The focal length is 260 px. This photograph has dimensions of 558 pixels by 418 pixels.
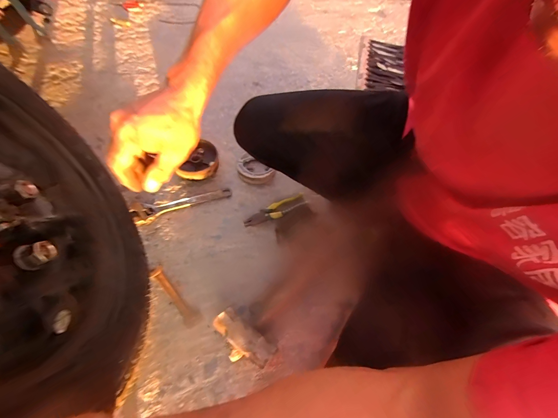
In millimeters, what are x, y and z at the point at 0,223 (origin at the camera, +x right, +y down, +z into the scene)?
(-246, 12, 227)

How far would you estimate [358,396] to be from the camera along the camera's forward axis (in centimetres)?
21.1

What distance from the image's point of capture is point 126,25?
128.3cm

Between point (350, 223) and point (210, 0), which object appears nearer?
point (210, 0)

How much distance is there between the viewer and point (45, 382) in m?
0.210

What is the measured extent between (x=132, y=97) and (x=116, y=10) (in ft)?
2.671

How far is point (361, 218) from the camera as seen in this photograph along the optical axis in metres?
0.703

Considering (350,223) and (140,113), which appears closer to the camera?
(140,113)

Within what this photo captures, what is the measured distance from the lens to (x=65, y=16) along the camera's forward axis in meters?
1.288

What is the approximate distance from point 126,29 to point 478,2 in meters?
1.590

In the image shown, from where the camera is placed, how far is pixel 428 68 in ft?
0.862

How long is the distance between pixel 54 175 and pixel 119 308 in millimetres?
192

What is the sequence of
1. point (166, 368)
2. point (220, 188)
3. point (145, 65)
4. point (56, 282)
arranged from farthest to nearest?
point (145, 65), point (220, 188), point (166, 368), point (56, 282)

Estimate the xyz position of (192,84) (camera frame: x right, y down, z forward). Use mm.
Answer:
(-100, -143, 295)

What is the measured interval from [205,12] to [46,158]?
27.1 cm

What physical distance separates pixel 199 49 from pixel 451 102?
26.7 centimetres

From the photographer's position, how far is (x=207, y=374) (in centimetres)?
52.9

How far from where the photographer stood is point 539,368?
0.494 feet

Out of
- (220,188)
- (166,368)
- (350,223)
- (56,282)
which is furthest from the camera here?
(220,188)

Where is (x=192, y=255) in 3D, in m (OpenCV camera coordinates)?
(-0.223, 0.119, 0.662)

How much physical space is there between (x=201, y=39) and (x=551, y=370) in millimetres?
398

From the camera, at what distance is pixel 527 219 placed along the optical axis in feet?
0.600

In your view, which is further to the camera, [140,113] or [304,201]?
[304,201]
